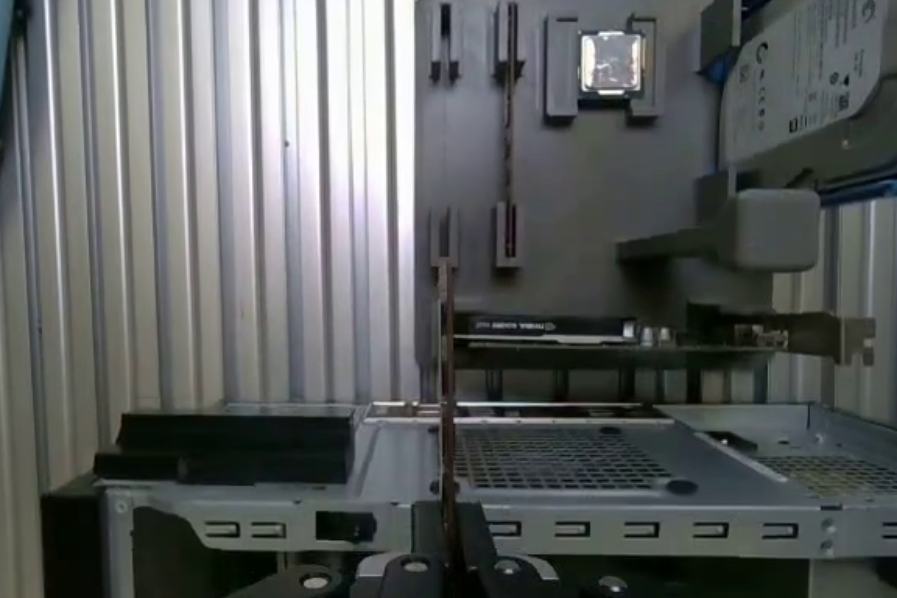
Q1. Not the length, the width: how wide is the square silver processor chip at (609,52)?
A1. 33 mm.

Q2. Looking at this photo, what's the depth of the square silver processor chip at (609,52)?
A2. 332 mm.

